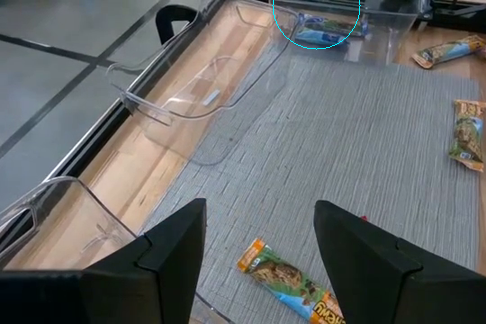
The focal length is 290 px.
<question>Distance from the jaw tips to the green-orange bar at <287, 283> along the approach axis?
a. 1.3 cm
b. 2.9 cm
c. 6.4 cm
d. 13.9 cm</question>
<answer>d. 13.9 cm</answer>
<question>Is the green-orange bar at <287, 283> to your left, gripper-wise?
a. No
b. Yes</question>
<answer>a. No</answer>
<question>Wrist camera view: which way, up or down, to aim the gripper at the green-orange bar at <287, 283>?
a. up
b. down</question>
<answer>b. down</answer>
